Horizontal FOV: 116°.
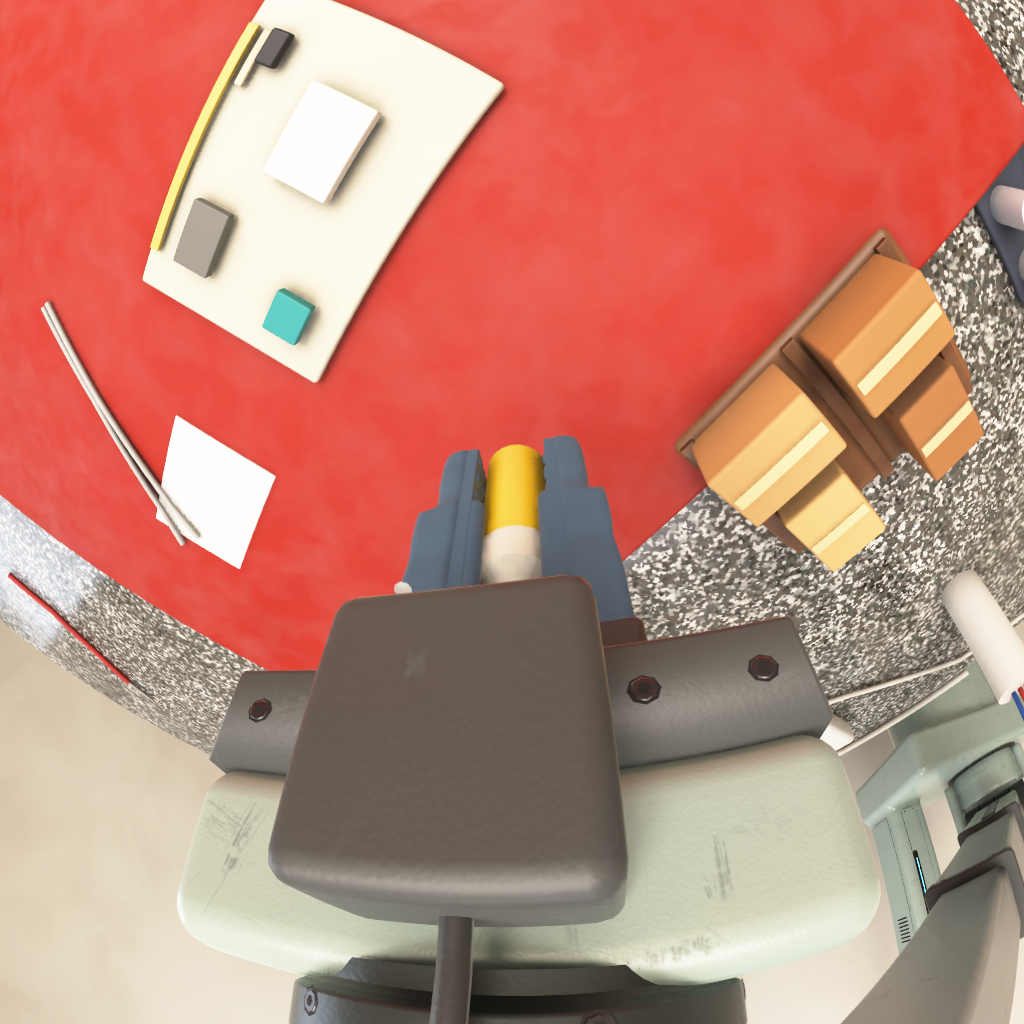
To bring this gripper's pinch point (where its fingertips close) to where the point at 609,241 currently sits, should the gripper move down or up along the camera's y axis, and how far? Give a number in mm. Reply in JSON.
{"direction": "up", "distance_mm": 144}

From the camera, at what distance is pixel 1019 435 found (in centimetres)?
30.5

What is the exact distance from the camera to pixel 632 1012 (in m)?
0.030

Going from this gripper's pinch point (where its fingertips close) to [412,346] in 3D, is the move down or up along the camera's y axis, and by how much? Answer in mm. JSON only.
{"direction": "up", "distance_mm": 94}

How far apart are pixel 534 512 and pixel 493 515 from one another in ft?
0.034

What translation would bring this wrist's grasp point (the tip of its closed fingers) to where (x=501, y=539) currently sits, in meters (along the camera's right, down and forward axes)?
(-0.004, 0.016, -0.042)

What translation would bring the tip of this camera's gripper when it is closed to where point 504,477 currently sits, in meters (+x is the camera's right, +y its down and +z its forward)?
(-0.004, 0.000, -0.020)

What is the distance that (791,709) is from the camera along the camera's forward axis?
0.188 feet

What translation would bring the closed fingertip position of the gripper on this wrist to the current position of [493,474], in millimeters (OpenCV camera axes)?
(-7, -1, -14)

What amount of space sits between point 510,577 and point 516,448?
0.052m

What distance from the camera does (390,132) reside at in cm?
21.5

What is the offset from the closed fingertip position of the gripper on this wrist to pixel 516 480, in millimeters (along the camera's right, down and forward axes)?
(-1, 1, -22)

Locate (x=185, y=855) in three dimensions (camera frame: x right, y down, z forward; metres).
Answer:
(-1.239, 1.304, 1.323)

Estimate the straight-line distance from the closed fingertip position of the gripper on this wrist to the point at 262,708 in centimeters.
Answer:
10.5

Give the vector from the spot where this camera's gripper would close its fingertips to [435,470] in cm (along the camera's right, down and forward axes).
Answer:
(-5.7, -2.0, 19.9)

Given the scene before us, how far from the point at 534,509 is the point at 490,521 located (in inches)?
0.45

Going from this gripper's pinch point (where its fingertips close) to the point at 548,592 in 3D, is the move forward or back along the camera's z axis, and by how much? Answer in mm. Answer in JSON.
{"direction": "back", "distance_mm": 104}

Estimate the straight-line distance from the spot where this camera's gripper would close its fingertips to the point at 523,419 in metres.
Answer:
0.179

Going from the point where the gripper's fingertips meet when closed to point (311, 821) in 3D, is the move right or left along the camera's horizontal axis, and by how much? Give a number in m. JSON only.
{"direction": "left", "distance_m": 0.020}

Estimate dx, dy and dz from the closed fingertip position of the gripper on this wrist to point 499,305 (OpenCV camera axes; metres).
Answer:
(-0.009, -0.113, 0.126)
